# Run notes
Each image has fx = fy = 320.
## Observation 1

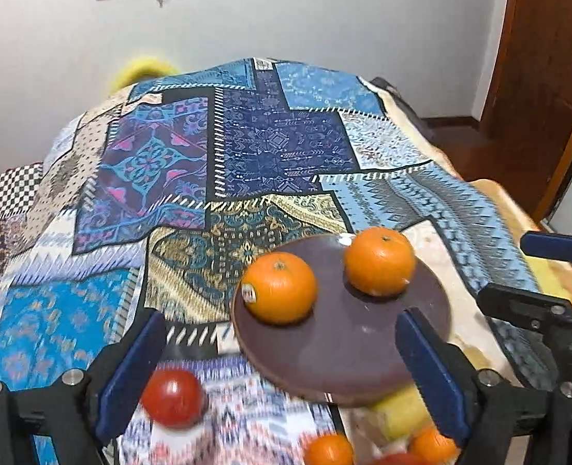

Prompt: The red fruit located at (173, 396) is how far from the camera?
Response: 18.4 centimetres

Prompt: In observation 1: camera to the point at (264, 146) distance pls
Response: 47.0 centimetres

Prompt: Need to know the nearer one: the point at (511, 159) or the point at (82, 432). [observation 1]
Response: the point at (82, 432)

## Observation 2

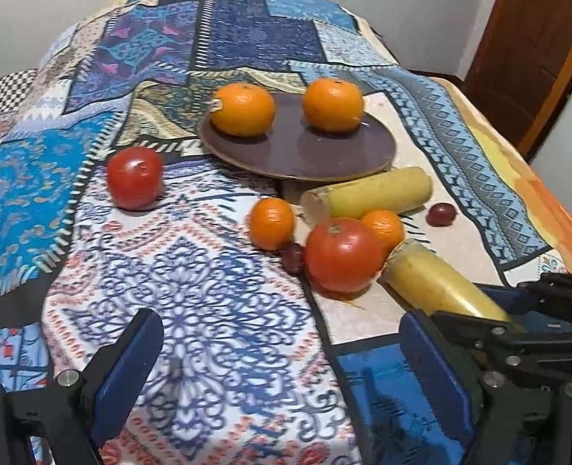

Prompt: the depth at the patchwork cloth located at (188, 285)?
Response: 18.5 centimetres

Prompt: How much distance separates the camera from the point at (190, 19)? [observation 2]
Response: 45.1 centimetres

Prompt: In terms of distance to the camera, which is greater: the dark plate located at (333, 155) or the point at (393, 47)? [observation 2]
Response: the point at (393, 47)

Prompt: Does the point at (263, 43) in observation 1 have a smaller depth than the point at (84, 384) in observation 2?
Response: no

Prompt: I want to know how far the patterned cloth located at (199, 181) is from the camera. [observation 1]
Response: 41.5 centimetres

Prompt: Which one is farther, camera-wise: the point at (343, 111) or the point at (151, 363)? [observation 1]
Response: the point at (343, 111)

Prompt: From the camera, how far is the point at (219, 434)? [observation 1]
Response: 19.3 centimetres

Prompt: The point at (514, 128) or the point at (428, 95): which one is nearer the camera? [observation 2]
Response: the point at (428, 95)

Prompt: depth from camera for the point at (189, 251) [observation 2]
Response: 20.6 centimetres

